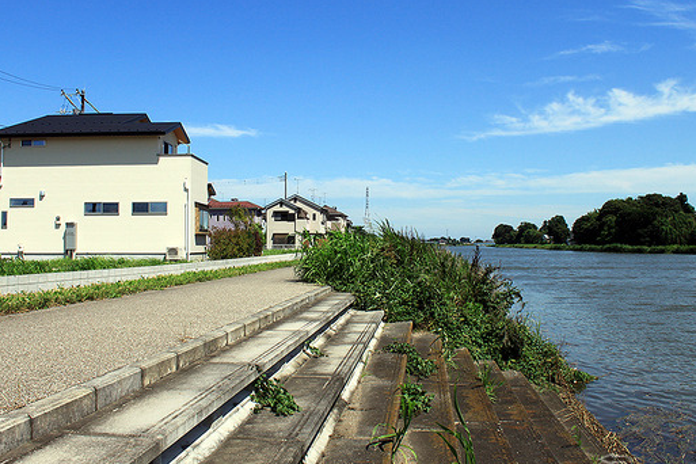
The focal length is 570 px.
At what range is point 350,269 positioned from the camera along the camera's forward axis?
11225mm

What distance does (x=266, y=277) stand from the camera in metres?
15.1

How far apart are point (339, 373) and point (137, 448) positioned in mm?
2580

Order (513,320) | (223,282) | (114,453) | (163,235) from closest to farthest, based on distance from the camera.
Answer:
(114,453) → (513,320) → (223,282) → (163,235)

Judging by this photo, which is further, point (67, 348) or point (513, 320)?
point (513, 320)

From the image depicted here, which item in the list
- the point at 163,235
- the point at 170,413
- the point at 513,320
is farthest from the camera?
the point at 163,235

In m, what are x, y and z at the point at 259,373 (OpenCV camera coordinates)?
(-0.63, 1.02, 4.11)

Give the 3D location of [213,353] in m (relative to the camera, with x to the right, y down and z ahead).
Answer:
(-1.10, 0.99, 4.66)

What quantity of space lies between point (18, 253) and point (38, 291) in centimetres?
1815

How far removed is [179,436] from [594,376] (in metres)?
9.00

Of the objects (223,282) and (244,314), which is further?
(223,282)

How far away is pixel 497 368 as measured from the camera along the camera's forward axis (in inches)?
331

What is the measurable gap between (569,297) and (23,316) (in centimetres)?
1962

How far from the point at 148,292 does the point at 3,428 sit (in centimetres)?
869

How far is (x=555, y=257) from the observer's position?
68698mm

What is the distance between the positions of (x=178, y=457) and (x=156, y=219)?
23542mm

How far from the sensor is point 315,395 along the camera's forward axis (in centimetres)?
427

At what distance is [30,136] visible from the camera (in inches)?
1013

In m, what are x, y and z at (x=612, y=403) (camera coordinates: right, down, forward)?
(3.93, 2.55, 8.58)

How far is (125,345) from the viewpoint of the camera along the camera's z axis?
4974 millimetres

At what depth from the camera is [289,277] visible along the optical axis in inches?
572

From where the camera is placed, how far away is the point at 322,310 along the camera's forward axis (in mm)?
7530

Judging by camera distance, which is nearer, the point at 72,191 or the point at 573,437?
the point at 573,437
